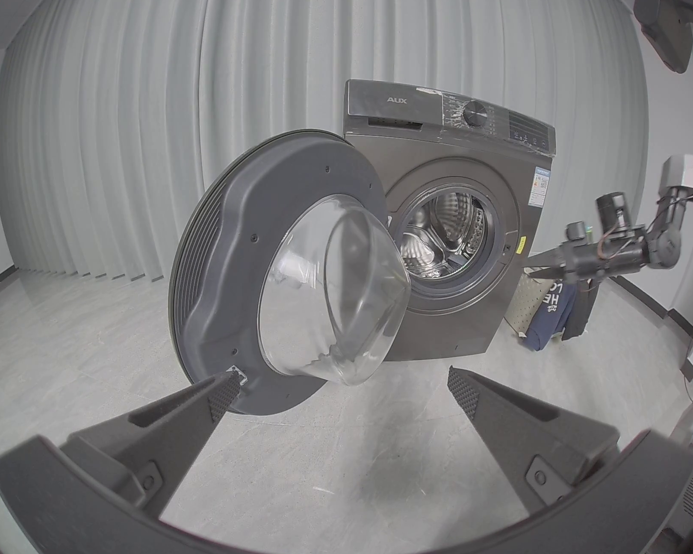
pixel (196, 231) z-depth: 17.5 cm.
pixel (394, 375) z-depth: 74.3 cm.
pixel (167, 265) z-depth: 108.2 cm.
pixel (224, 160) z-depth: 87.6 cm.
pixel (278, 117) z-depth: 78.7 cm.
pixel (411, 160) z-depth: 45.3 cm.
